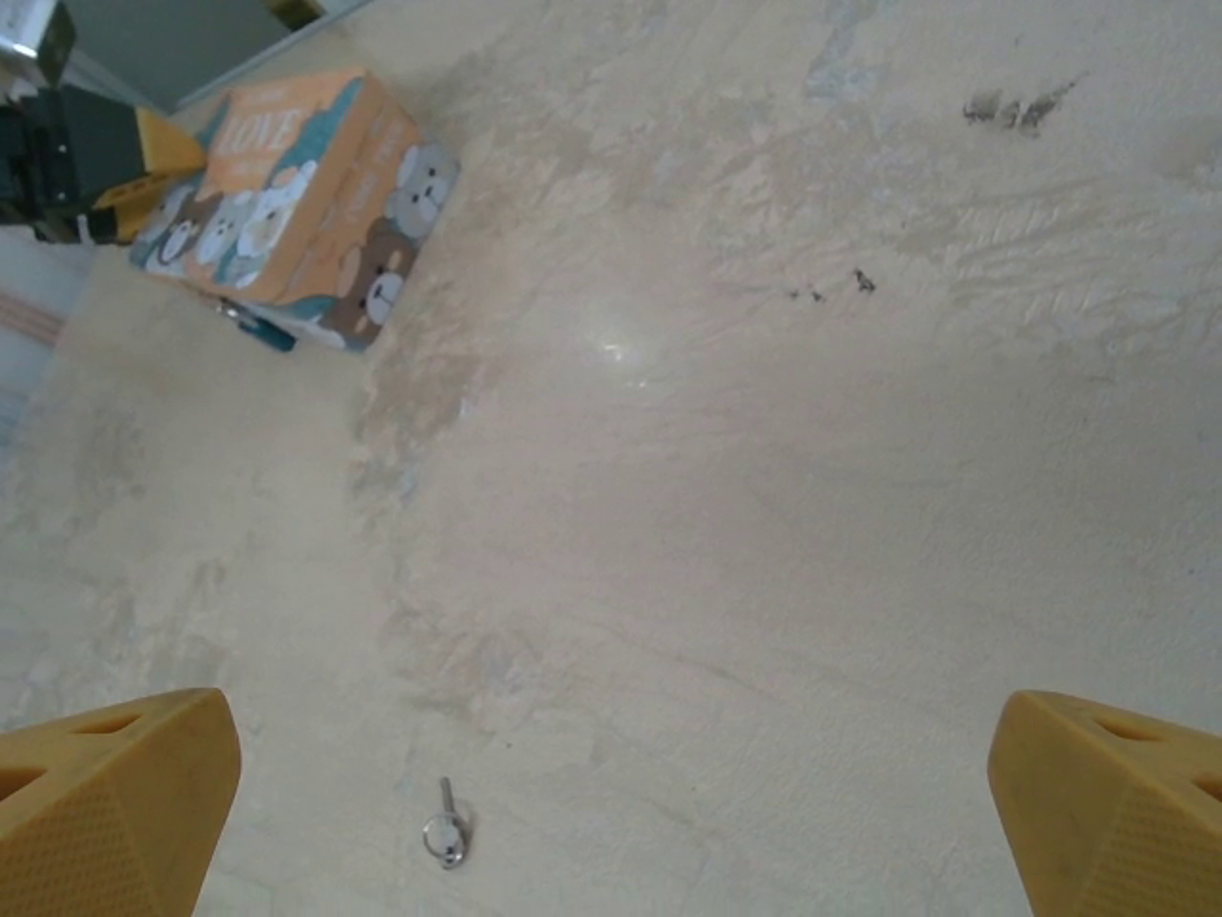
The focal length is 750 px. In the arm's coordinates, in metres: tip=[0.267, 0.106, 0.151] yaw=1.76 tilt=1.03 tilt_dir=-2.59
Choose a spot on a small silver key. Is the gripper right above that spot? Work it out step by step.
Small silver key: at (447, 835)
Going straight down, the gripper lands at: (882, 781)
Gap right in the image ≈ -0.155 m
Gap up in the image ≈ -0.014 m
Image right, in the arm's axes = (cos(yaw), sin(yaw)) = (cos(1.76), sin(1.76)) = (-0.188, 0.982)
Image up, in the arm's axes = (-sin(yaw), cos(yaw)) = (-0.982, -0.188)
Move = gap right × image right + gap up × image up = -0.155 × (-0.188, 0.982) + (-0.014) × (-0.982, -0.188) = (0.043, -0.150) m
Goal = tip + move = (0.267, 0.106) + (0.043, -0.150) = (0.310, -0.044) m
Length of the move = √(0.043² + (-0.150)²) = 0.156 m
Lined up (within 0.02 m)? 0.156 ≥ 0.02, so no
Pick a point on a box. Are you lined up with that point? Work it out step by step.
Box: at (302, 224)
Going straight down, the gripper lands at: (882, 781)
Gap right in the image ≈ -0.221 m
Gap up in the image ≈ 0.252 m
Image right, in the arm's axes = (cos(yaw), sin(yaw)) = (cos(1.76), sin(1.76)) = (-0.188, 0.982)
Image up, in the arm's axes = (-sin(yaw), cos(yaw)) = (-0.982, -0.188)
Move = gap right × image right + gap up × image up = -0.221 × (-0.188, 0.982) + 0.252 × (-0.982, -0.188) = (-0.206, -0.264) m
Goal = tip + move = (0.267, 0.106) + (-0.206, -0.264) = (0.061, -0.158) m
Length of the move = √((-0.206)² + (-0.264)²) = 0.335 m
Lined up (within 0.02 m)? 0.335 ≥ 0.02, so no
